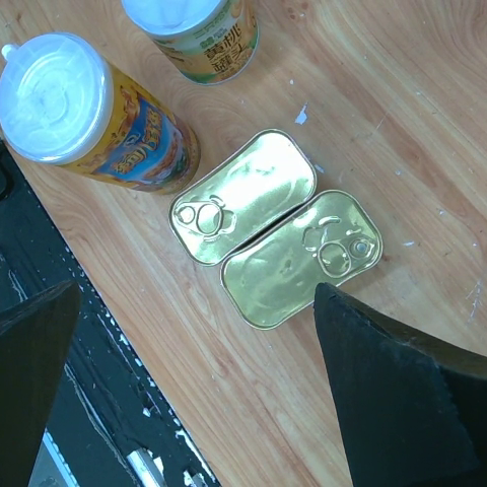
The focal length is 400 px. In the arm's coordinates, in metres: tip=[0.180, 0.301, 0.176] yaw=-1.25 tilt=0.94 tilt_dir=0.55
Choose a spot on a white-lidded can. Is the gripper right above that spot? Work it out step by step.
White-lidded can: pixel (209, 38)
Spot straight below the gripper: (252, 278)
Gap right in the image ≈ -0.025 m
Gap up in the image ≈ 0.157 m
Image right, in the arm's axes = (cos(yaw), sin(yaw)) = (cos(-1.25), sin(-1.25)) = (0.315, -0.949)
Image up, in the arm's axes = (-sin(yaw), cos(yaw)) = (0.949, 0.315)
Move = gap right × image right + gap up × image up = -0.025 × (0.315, -0.949) + 0.157 × (0.949, 0.315) = (0.141, 0.073) m
Target = tip + move = (0.180, 0.301) + (0.141, 0.073) = (0.321, 0.374) m
Distance to move = √(0.141² + 0.073²) = 0.159 m
Lined up (within 0.02 m)? 0.159 ≥ 0.02, so no
